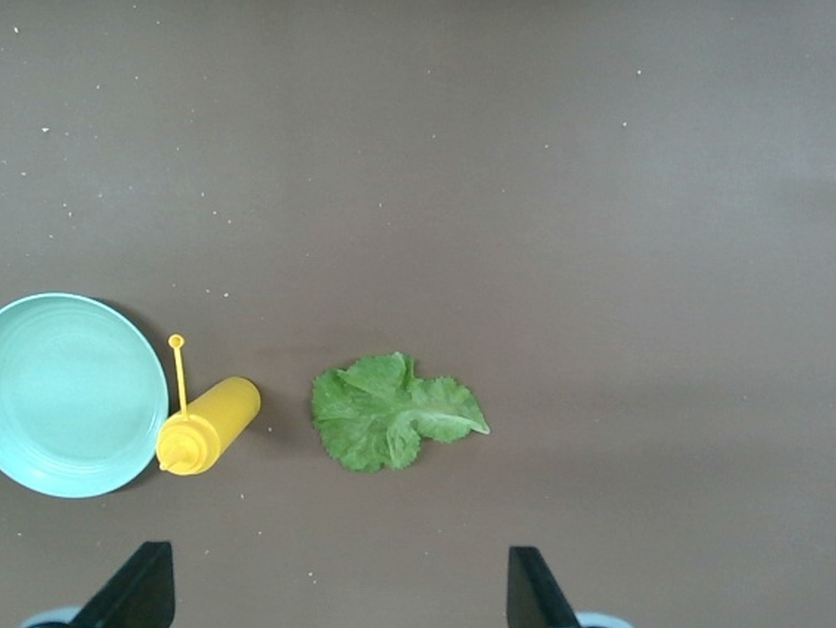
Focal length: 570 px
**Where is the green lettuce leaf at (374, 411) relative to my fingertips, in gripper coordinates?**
0.006 meters right, 0.042 meters down, 0.383 meters forward.

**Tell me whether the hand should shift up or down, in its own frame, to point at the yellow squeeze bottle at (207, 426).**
Down.

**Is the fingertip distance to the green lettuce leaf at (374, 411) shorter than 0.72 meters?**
Yep.

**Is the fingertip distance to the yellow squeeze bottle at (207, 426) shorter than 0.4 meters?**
Yep.

